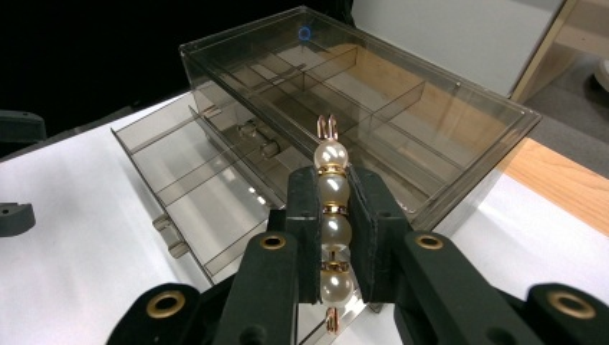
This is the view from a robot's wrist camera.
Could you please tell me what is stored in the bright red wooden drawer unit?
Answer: The drawer unit is actually see-through, smoky plastic rather than bright red wood, and its compartments look empty.
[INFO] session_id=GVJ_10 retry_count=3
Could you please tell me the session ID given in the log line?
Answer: The session ID in the log line is GVJ_10.
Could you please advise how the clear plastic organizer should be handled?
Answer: Gently, to avoid cracks or scratches.
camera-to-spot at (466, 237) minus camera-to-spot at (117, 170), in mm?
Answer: -56 mm.
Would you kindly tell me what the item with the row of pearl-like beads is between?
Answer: It is between the two black jaws of the gripper.
